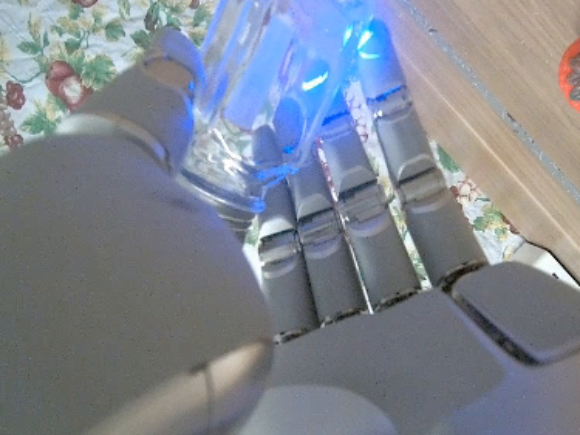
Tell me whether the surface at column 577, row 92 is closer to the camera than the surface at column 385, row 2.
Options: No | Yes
Yes

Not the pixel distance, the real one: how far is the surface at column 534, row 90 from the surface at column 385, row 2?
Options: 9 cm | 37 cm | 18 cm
18 cm

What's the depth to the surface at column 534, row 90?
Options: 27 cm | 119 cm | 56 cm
27 cm

